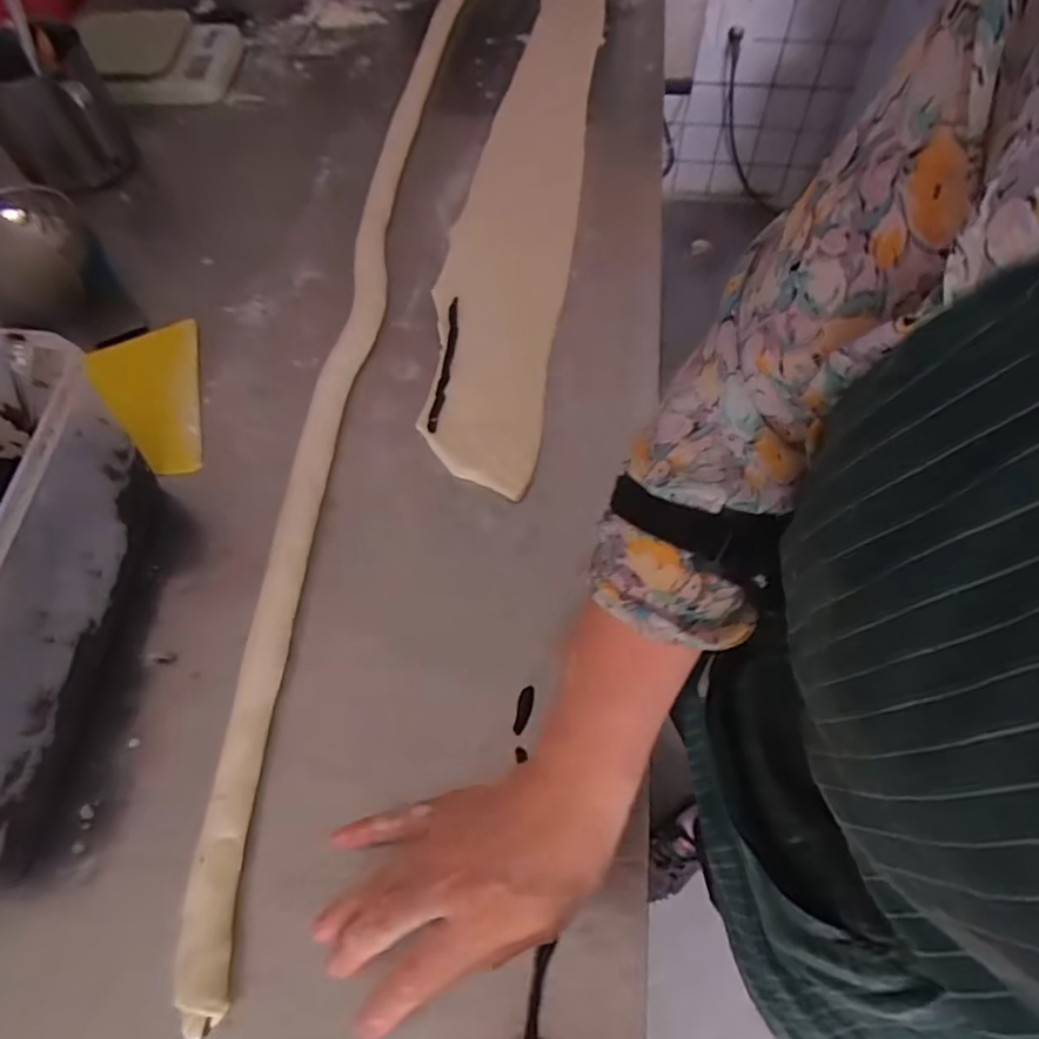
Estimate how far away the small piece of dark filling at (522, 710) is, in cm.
41.4
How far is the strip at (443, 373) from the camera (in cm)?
56.4
